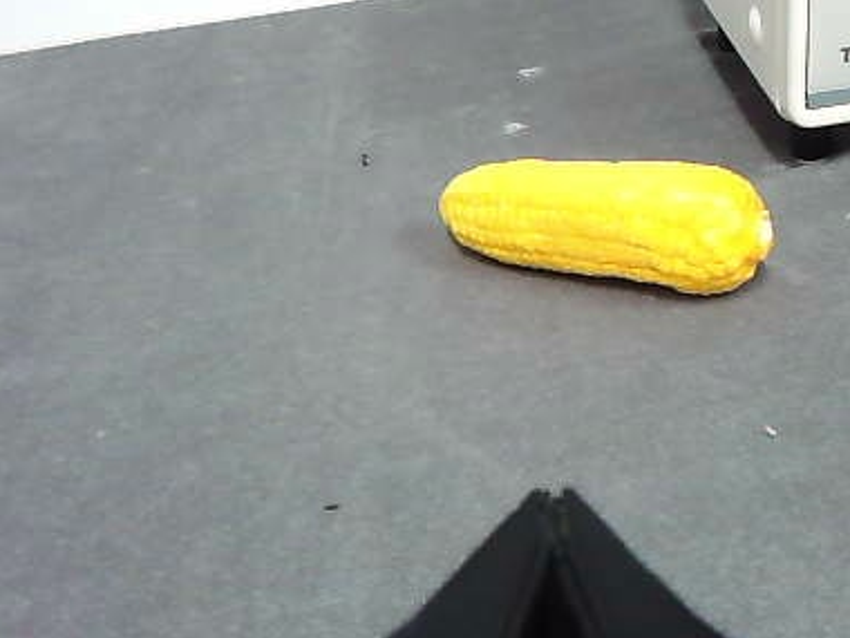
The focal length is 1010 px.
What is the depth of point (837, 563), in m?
0.258
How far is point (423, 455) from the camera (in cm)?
31.1
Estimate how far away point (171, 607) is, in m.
0.272
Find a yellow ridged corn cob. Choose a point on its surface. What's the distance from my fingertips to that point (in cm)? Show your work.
Where the fingertips would meet: at (559, 563), depth ~ 12.3 cm
Yellow ridged corn cob: at (685, 227), depth ~ 34.2 cm
Ahead = object depth - fingertip depth = 34.2 - 12.3 = 21.9 cm
Right of the fingertips ~ 4.4 cm
Down from the fingertips ~ -6.1 cm
Distance = sqrt(ahead**2 + right**2 + down**2) = sqrt(21.9**2 + 4.4**2 + (-6.1)**2) = 23.2 cm
